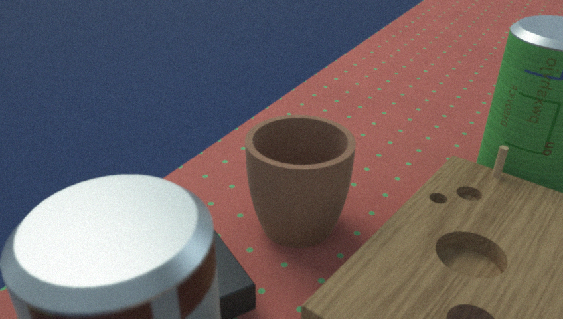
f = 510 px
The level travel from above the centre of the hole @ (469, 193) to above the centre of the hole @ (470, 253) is 5.9 centimetres.
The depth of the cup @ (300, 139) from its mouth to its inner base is 5.9 centimetres.
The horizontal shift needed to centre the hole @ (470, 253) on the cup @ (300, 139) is 11.0 centimetres.
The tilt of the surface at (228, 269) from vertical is 90°.
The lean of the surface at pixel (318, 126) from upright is 0°.
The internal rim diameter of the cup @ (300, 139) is 5.8 centimetres.
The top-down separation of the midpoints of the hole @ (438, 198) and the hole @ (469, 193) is 2.2 centimetres.
